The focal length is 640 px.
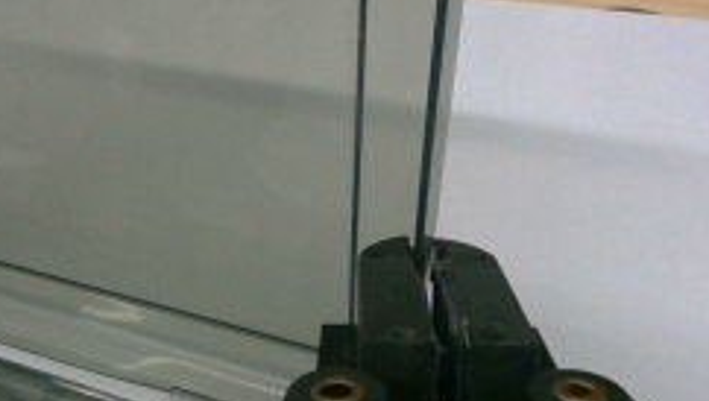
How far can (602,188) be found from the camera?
19.9 cm

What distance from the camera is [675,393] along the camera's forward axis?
0.508 ft

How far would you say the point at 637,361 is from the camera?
0.530ft

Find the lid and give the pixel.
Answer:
[115,136]

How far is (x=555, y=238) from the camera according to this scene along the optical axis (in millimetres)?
189

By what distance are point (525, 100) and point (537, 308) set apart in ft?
0.275

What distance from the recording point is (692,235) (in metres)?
0.184

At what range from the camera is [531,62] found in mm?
238

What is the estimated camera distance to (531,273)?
0.597 ft

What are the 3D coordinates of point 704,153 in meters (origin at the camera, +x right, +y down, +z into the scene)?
(0.112, -0.015, 0.203)

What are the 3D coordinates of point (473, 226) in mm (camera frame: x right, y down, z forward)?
(36, 8, 194)

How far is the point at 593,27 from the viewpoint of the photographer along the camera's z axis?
0.810 feet
